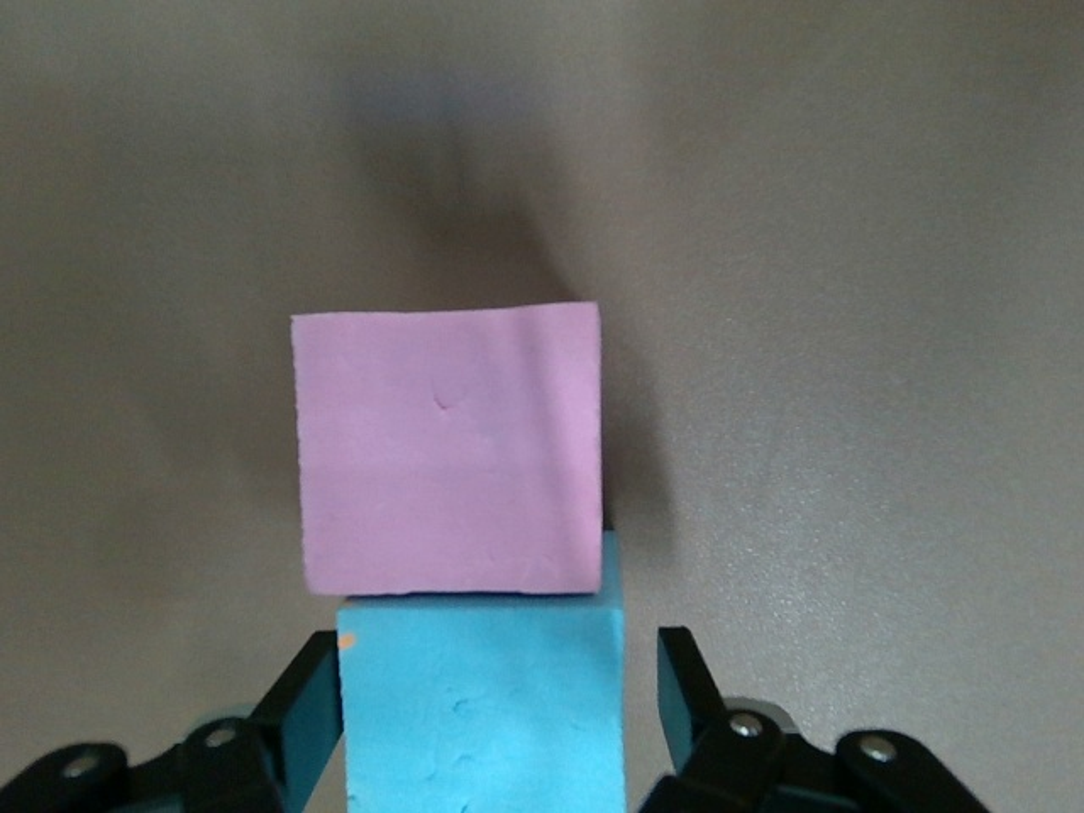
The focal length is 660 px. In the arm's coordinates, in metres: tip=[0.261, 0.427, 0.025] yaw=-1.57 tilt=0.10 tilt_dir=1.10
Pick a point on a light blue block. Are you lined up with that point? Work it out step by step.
Light blue block: pixel (485, 713)
Where the gripper would land: (502, 647)
Gap right in the picture ≈ 0.001 m
Gap up in the picture ≈ 0.000 m
Picture right, in the arm's axes = (cos(yaw), sin(yaw)) = (cos(-1.57), sin(-1.57)) = (0.001, -1.000)
Picture up, in the arm's axes = (-sin(yaw), cos(yaw)) = (1.000, 0.001)
Move = gap right * picture right + gap up * picture up = 0.001 * (0.001, -1.000) + 0.000 * (1.000, 0.001) = (0.000, -0.001) m
Target = tip + move = (0.261, 0.427) + (0.000, -0.001) = (0.261, 0.426) m
Distance to move = sqrt(0.000^2 + (-0.001)^2) = 0.001 m
Lined up (within 0.02 m)? 0.001 < 0.02, so yes
